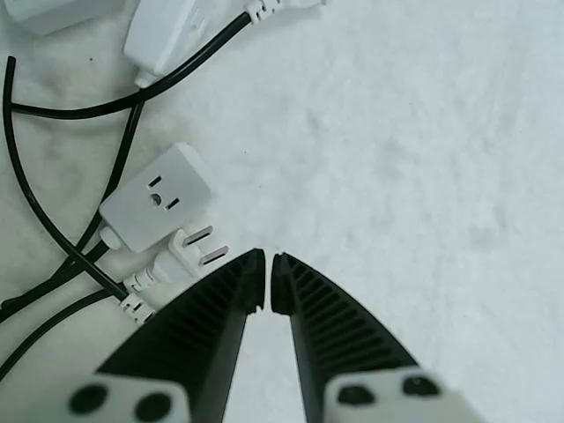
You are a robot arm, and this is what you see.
Input: i need the depth for the surface at <521, 109>
Reply in plain English.
Output: Looks like 196 millimetres.
Input: Distance from the surface at <521, 109> to the surface at <474, 78>? Reply in plain English.
Output: Best guess: 28 millimetres.
Input: In this photo, does the surface at <323, 119> lie less than 100 millimetres from the point the shot was taken from?
Output: No.
